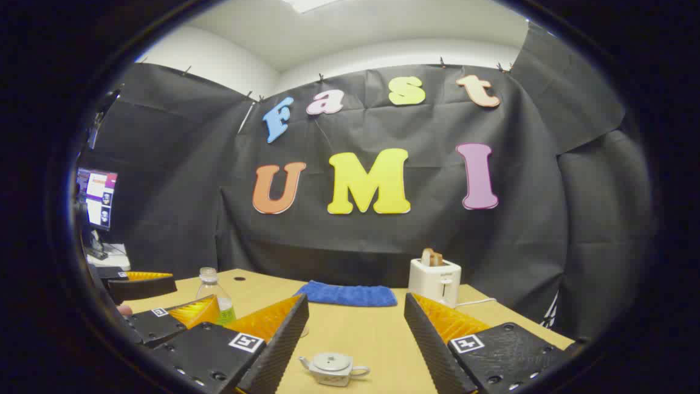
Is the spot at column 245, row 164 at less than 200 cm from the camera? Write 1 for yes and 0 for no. 1
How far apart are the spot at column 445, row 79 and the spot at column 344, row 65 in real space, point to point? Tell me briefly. Around 91.3 cm, point to point.
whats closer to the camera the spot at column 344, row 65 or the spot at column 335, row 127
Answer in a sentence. The nearer one is the spot at column 335, row 127.
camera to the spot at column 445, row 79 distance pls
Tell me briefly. 81.2 cm.
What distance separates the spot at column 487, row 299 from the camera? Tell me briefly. 44.4 cm, roughly.
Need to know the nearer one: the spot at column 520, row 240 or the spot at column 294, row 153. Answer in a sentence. I'd say the spot at column 520, row 240.
